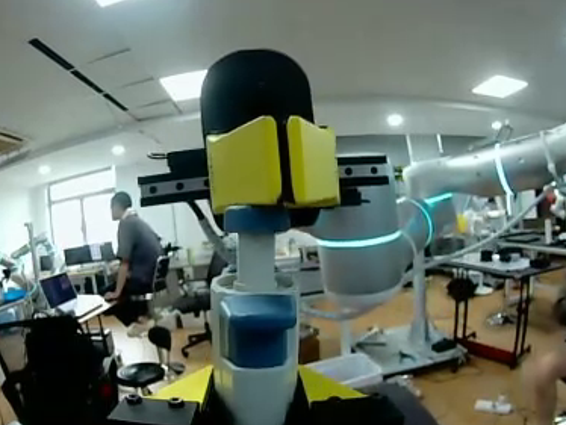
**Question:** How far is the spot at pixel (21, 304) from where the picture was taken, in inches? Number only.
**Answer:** 84.6

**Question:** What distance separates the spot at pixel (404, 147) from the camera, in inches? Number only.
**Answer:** 226.4

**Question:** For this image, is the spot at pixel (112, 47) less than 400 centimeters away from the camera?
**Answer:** yep

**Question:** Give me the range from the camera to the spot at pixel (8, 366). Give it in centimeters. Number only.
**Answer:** 81.4

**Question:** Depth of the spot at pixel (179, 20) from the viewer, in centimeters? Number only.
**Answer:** 190.9

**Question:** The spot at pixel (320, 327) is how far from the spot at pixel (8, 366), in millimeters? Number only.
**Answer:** 2892

